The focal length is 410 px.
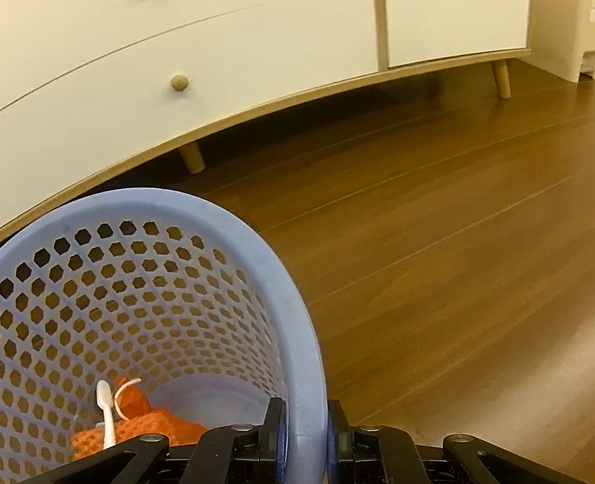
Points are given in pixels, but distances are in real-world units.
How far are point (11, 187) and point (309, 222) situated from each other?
15.92 inches

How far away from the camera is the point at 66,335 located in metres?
0.215

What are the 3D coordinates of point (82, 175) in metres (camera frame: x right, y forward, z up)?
(-0.283, 0.491, 0.098)

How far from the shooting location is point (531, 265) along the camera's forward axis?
434 mm

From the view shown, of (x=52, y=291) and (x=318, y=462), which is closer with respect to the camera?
(x=318, y=462)

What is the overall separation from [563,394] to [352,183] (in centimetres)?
39.9

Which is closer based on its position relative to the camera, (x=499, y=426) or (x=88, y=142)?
(x=499, y=426)

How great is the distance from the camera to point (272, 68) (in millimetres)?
532

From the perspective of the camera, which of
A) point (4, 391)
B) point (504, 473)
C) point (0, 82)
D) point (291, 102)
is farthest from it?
point (291, 102)

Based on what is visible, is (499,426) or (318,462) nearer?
(318,462)

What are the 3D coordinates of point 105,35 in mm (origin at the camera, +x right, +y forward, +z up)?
(-221, 406, 253)

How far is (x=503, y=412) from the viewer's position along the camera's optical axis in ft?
1.022

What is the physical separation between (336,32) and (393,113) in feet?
0.850

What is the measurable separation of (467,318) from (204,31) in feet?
1.486

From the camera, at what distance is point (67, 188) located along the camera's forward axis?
490 mm

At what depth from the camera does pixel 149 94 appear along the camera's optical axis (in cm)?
47.8

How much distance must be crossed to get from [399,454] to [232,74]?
52.3 cm

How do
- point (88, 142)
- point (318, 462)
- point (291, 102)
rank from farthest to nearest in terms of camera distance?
point (291, 102), point (88, 142), point (318, 462)

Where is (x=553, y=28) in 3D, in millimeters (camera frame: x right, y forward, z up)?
(677, 851, 617)

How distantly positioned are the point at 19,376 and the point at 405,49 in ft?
2.149

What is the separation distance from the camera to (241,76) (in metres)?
0.520

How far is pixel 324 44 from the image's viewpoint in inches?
21.33

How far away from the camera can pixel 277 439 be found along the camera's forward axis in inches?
3.50
